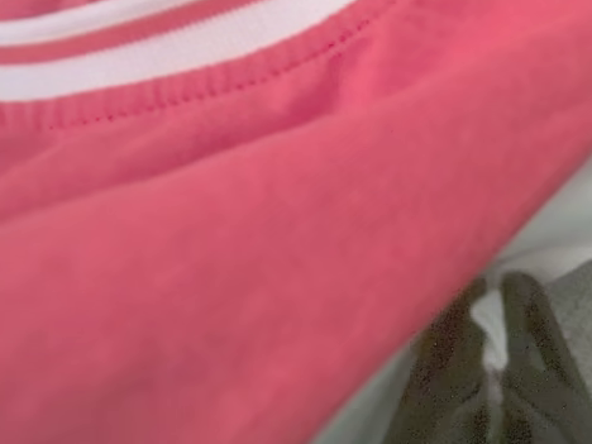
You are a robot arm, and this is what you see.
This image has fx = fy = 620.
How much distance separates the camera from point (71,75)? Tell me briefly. Close to 120 millimeters.
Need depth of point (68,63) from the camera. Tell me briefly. Maybe 121 millimeters.
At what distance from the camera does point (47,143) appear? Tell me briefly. Close to 113 millimeters.
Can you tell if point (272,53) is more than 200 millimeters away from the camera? No.
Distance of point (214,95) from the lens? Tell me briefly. 114 millimeters from the camera.
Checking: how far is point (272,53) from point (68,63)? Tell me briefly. About 34 millimeters.
